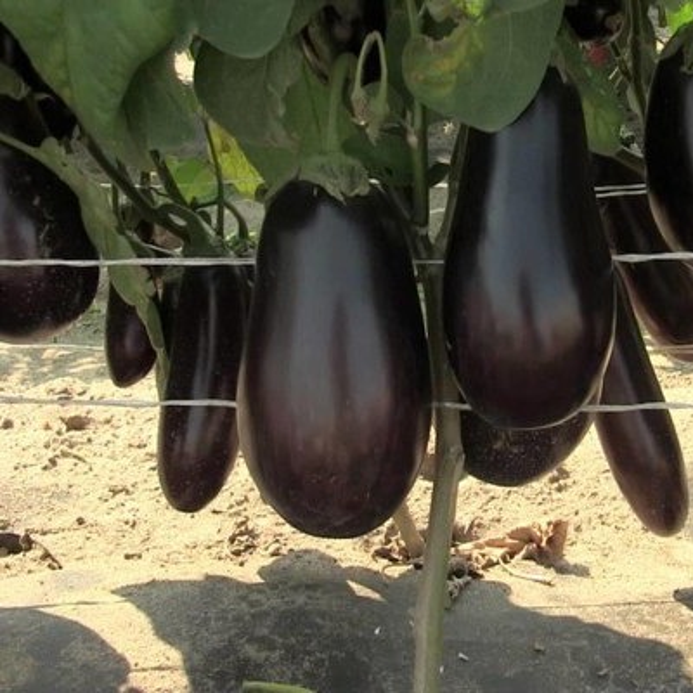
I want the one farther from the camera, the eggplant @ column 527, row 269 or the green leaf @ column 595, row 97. The green leaf is the more distant one.
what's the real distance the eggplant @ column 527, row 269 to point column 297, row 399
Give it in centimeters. That's roughly 13.6 centimeters.
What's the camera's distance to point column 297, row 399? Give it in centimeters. Roughly 115.2 centimeters from the viewpoint.
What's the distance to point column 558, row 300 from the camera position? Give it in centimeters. Maybe 115.4 centimeters.
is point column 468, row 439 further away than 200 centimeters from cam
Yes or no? no
